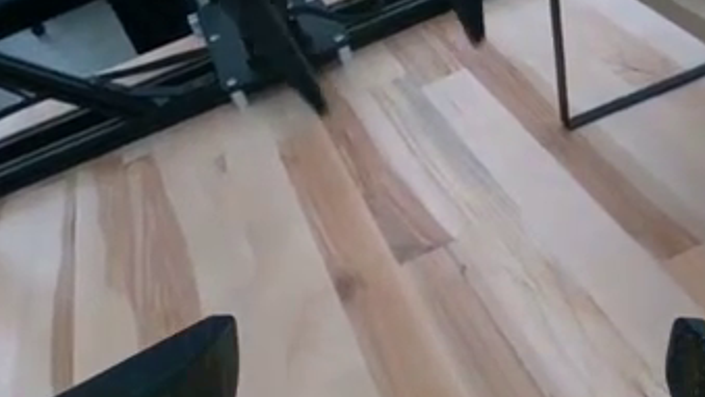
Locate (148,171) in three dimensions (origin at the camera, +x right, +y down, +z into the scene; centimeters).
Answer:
(-18.0, -2.3, 61.1)

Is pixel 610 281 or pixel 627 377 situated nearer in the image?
pixel 627 377

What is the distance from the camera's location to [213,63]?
0.677 m

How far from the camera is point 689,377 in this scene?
96 mm

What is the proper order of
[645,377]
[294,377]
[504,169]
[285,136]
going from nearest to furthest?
1. [645,377]
2. [294,377]
3. [504,169]
4. [285,136]

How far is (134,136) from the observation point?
65.5 centimetres

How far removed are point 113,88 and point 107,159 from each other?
6.6cm

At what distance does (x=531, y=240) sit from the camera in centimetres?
42.1

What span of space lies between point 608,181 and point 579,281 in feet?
0.288

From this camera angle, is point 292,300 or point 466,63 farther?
point 466,63

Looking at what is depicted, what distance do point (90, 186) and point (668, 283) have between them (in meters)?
0.488

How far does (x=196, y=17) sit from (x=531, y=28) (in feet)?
1.235

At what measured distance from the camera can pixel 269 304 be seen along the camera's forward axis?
0.446 m

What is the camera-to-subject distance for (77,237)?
565mm

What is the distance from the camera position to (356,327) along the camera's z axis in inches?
16.15

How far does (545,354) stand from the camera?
356 millimetres

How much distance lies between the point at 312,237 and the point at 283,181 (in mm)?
76

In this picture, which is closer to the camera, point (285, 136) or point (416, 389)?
point (416, 389)

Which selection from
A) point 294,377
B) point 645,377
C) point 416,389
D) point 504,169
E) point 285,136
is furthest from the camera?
point 285,136

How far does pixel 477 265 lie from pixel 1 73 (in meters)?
0.435

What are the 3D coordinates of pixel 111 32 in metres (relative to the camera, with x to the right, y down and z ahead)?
(-0.365, -0.251, 1.059)

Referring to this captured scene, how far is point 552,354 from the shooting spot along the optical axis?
0.355 meters

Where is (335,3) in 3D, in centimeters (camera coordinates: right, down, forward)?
(-1.6, -20.4, 71.7)
